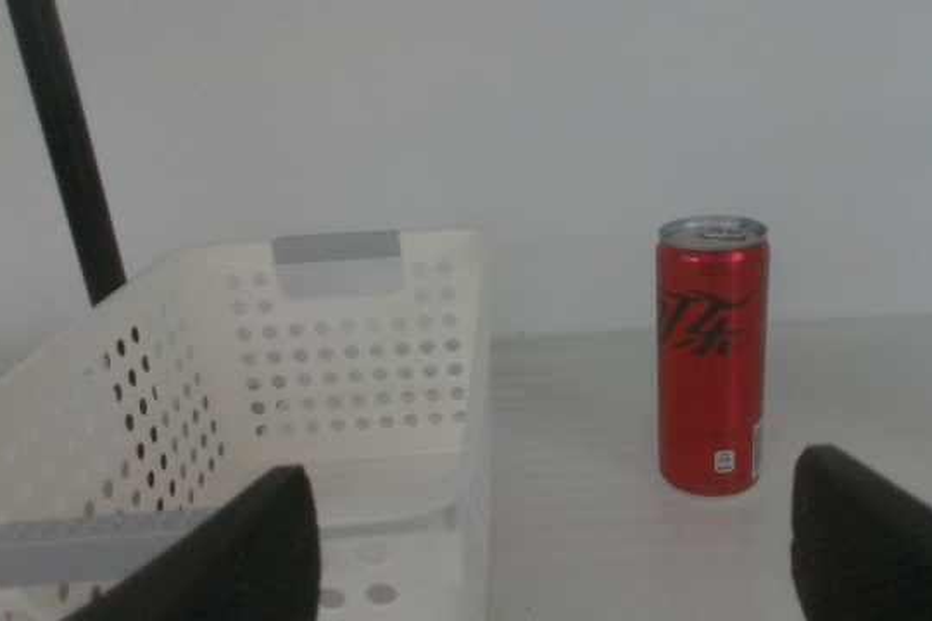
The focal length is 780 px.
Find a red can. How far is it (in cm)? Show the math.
Pixel: (711, 356)
Opposite edges: (711, 216), (711, 495)
Span in pixels = 495 − 216 = 279 px
Real span ≈ 15.3 cm
Distance = focal length × real span / span in pixels = 780 × 15.3 / 279 = 42.8 cm
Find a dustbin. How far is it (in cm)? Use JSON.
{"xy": [358, 347], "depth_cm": 46.6}
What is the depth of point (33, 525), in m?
0.235
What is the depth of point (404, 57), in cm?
55.5
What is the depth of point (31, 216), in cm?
58.7
